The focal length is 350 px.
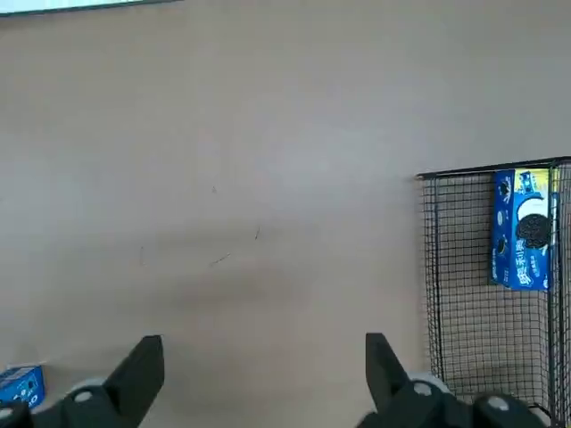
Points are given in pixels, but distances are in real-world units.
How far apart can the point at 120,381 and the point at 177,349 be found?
511 mm

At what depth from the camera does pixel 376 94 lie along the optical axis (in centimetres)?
53.5

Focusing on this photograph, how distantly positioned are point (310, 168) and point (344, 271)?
0.173 meters

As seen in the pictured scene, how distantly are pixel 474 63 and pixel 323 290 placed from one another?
426 mm

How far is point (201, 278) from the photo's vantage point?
1.841ft

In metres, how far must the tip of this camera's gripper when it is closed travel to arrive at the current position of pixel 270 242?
0.400

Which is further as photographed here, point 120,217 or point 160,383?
point 120,217

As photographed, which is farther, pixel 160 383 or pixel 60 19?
pixel 60 19

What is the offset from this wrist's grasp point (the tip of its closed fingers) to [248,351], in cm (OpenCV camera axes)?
(-5.4, 17.0, 41.2)

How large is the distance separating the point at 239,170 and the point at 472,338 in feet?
1.525

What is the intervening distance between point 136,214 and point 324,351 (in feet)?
1.245

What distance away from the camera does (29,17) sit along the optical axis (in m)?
0.536

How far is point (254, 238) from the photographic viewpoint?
555mm

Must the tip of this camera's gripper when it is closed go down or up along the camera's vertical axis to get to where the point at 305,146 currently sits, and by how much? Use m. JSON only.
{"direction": "up", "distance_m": 0.163}

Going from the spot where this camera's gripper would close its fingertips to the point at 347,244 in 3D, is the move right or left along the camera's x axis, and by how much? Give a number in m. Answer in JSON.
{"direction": "right", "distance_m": 0.106}

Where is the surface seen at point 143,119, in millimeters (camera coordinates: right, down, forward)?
(-227, -152, 544)

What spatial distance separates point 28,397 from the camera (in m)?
0.545

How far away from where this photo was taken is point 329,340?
56.5 cm

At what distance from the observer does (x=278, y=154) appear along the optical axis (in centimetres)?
54.4

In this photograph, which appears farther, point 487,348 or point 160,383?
point 487,348

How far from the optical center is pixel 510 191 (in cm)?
48.9

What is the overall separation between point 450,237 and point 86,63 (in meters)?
0.638

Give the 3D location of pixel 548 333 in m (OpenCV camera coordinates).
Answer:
(0.421, 0.191, 0.552)

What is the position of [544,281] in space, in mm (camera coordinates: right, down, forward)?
(369, 94, 490)

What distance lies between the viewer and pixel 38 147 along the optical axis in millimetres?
551
